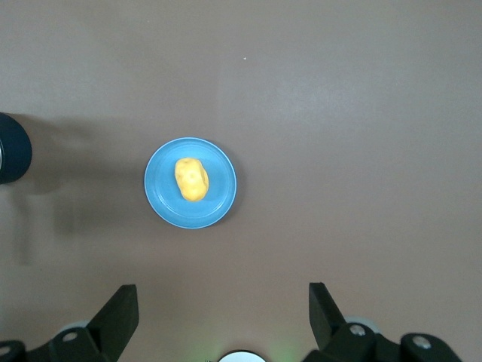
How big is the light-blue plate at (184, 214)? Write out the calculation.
True size ≈ 19.7 cm
Edges: (144, 182), (236, 182)
Apparent size = 236 - 144 = 92 px
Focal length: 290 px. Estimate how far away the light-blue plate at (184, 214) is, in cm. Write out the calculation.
Depth = focal length · true size / apparent size = 290 · 19.7 / 92 = 62.1 cm
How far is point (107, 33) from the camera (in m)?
0.597
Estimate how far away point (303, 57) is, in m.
0.591
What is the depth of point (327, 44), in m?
0.585
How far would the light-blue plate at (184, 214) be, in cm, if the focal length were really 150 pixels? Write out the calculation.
Depth = focal length · true size / apparent size = 150 · 19.7 / 92 = 32.1 cm
